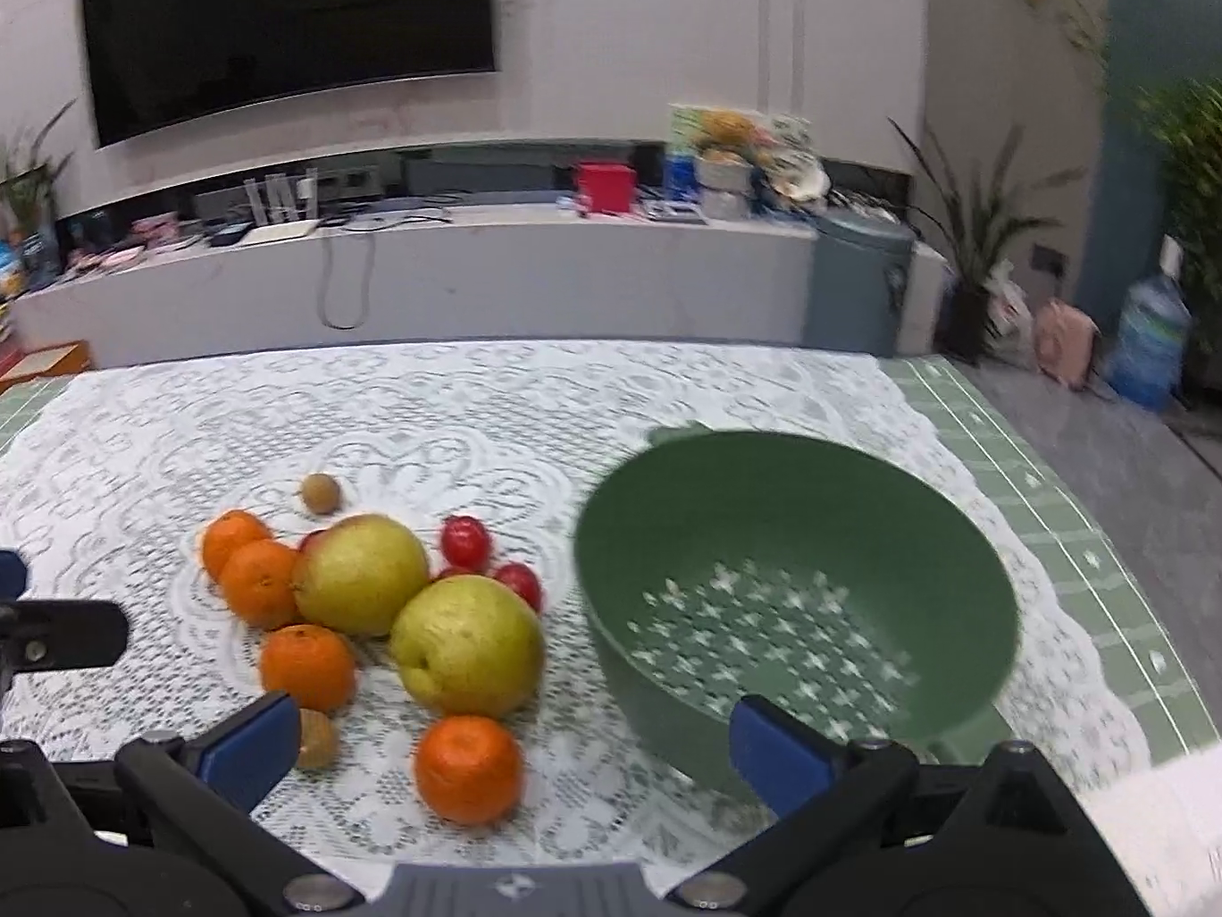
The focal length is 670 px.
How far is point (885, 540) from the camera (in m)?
0.309
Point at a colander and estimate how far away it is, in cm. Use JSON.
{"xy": [794, 583], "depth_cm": 35.0}
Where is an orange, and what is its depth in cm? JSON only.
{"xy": [470, 769], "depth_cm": 24.2}
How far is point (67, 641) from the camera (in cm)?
14.3
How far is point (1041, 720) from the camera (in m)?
0.263
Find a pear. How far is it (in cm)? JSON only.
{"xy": [466, 643], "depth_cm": 26.3}
